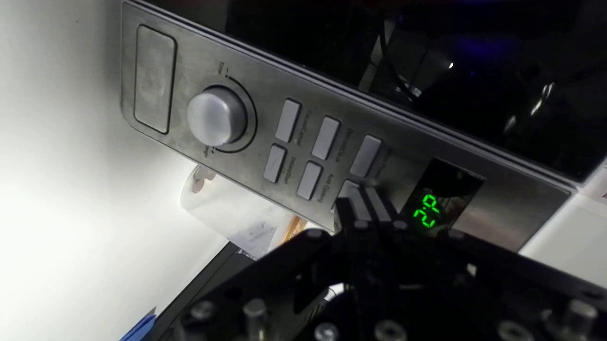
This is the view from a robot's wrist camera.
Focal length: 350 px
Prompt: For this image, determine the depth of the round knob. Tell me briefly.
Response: About 19 cm.

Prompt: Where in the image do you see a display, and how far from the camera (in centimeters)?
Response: <443, 192>, 17 cm

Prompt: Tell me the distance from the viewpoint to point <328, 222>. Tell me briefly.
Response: Roughly 20 cm.

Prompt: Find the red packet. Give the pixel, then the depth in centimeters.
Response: No red packet in view, so I can't say.

